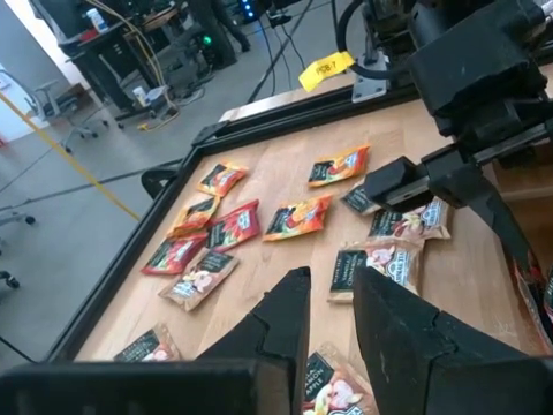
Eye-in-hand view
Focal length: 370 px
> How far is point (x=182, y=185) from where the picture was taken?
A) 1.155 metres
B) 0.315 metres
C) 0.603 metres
C
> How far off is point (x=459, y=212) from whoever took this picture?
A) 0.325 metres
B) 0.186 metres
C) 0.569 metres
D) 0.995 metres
A
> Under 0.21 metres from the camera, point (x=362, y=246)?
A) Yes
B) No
B
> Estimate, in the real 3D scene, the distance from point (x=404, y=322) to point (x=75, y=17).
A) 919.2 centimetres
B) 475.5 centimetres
B
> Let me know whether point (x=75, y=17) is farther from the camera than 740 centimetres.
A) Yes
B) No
B
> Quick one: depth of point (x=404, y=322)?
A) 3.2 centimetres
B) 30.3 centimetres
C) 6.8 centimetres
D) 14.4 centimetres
C
